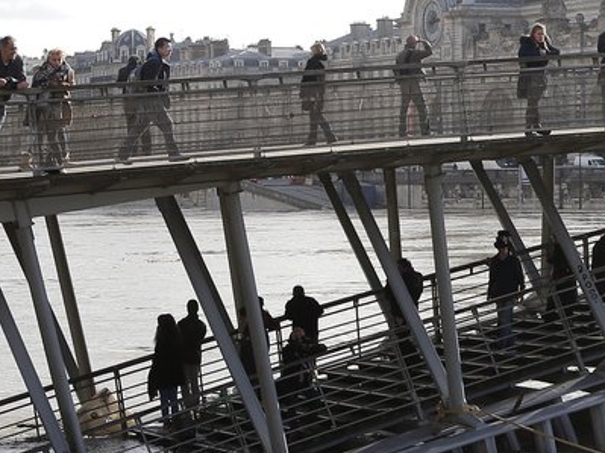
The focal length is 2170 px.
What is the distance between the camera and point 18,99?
1769 centimetres

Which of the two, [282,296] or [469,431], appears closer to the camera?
[469,431]

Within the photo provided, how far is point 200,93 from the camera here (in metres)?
18.1

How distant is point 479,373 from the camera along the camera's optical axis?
823 inches

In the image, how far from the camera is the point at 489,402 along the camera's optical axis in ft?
66.6

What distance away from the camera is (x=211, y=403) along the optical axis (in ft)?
69.2

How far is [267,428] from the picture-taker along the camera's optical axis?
18.9 m

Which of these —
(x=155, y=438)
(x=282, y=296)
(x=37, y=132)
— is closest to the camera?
(x=37, y=132)

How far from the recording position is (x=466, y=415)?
19.2 metres

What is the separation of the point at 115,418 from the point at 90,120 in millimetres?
4075

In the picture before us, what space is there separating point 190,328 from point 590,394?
384 cm

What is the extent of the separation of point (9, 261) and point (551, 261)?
147 ft

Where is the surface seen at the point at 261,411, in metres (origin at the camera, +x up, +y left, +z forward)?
(-1.61, 0.35, 19.01)

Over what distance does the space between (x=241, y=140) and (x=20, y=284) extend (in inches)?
1440

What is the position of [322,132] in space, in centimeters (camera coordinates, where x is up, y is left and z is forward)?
(81, -17, 1878)

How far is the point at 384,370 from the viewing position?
70.1 ft

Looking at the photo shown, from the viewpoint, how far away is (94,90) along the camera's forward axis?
59.5ft

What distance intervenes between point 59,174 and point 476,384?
484cm

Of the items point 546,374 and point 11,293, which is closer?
point 546,374

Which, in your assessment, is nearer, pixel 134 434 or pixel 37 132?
pixel 37 132

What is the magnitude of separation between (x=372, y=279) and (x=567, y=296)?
230cm

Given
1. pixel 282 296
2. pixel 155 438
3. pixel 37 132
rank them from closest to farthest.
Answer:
pixel 37 132
pixel 155 438
pixel 282 296

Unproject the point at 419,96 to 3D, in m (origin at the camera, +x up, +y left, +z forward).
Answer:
(1.14, -1.02, 18.93)
